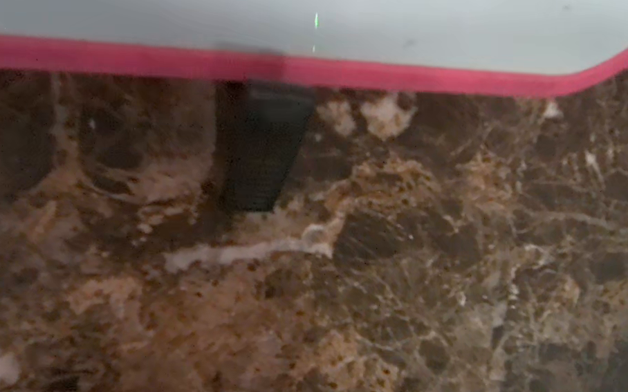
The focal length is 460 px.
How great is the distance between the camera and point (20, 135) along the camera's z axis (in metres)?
0.100

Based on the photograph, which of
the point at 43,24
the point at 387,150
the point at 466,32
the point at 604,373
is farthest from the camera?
the point at 604,373

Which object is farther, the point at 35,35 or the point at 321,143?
the point at 321,143

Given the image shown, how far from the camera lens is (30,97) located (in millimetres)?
101

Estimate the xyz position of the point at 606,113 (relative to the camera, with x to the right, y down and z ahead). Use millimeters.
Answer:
(96, -25, 159)

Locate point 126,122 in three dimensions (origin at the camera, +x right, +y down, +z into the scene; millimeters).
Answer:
(-43, -15, 108)

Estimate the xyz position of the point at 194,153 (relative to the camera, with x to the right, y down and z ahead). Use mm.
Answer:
(-29, -9, 112)

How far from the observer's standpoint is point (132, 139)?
0.353 feet

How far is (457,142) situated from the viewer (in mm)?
138

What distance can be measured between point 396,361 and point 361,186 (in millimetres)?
47

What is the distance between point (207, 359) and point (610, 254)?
0.134m

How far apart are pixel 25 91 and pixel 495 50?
10.5 cm

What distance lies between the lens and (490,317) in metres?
0.139

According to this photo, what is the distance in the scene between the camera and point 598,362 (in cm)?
15.3

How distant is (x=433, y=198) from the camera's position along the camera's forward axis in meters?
0.135

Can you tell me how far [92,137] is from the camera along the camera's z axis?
0.344 feet

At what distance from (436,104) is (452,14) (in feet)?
0.128

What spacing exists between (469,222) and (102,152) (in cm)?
10.1

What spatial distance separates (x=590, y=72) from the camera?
0.125 metres

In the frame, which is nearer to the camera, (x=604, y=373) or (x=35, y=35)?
(x=35, y=35)

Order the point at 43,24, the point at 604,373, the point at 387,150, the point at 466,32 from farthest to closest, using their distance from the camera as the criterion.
the point at 604,373
the point at 387,150
the point at 466,32
the point at 43,24

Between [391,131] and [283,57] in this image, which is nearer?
[283,57]

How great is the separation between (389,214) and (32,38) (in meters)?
0.089
